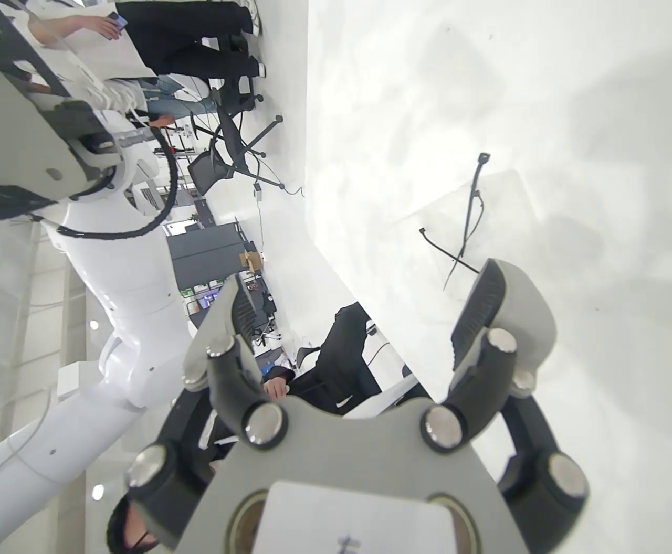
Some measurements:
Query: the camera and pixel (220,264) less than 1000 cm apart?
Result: Yes.
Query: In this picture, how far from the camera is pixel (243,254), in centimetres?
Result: Around 464.3 cm.
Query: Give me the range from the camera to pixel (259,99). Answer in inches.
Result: Maybe 84.1 in.
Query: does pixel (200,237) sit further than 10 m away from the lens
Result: No.
